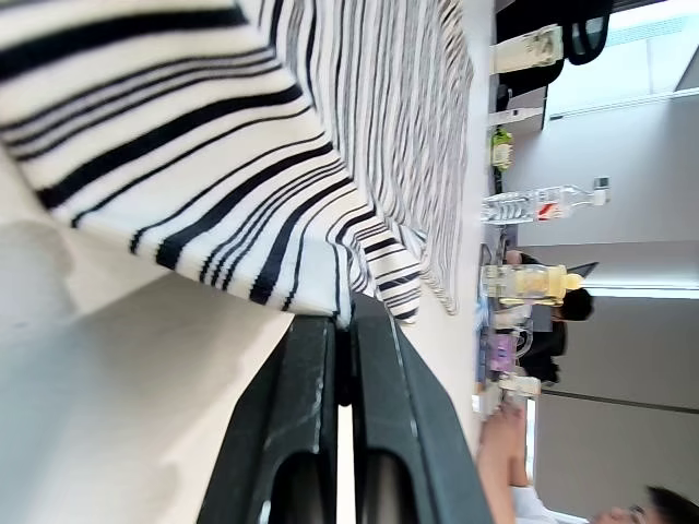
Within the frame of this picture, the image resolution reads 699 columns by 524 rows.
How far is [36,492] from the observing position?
0.220ft

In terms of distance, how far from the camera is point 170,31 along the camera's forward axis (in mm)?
85

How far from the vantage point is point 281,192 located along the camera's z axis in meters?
0.102

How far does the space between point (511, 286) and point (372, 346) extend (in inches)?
31.04

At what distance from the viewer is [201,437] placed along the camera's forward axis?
0.331 feet

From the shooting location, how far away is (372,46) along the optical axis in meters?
0.179

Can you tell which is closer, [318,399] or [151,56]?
[318,399]

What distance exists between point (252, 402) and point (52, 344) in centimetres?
4.6

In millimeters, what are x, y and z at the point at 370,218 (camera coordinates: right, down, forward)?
(12, -32, 171)

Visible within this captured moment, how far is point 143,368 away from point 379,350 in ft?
0.202

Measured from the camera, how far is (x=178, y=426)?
9.4 cm

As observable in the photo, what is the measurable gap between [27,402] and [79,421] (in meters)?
0.012

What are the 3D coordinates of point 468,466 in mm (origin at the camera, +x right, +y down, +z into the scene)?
(20, 31, 56)

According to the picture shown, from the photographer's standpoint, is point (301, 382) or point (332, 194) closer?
point (301, 382)

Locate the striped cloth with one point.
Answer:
[220,143]

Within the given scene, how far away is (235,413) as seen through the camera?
6.2cm

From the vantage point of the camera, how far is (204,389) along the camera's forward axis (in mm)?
99

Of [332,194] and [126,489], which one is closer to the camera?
[126,489]
